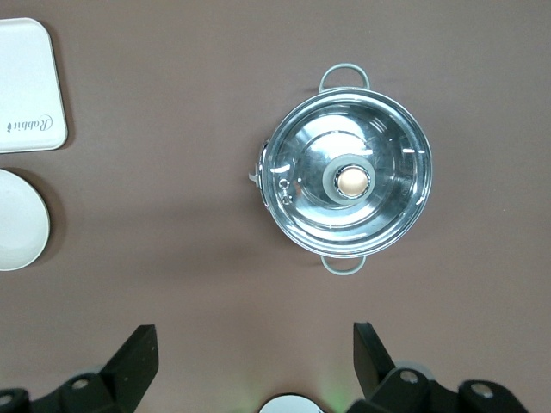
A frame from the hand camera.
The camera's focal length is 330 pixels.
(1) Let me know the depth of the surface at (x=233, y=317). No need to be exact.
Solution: Its depth is about 66 cm.
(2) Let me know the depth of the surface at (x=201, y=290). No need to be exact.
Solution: Its depth is about 65 cm.
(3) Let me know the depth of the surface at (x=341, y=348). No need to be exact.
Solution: Its depth is about 67 cm.
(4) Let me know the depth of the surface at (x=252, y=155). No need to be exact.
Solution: Its depth is about 60 cm.
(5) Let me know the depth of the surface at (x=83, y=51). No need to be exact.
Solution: Its depth is about 58 cm.
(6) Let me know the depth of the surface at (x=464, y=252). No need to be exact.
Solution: Its depth is about 62 cm.
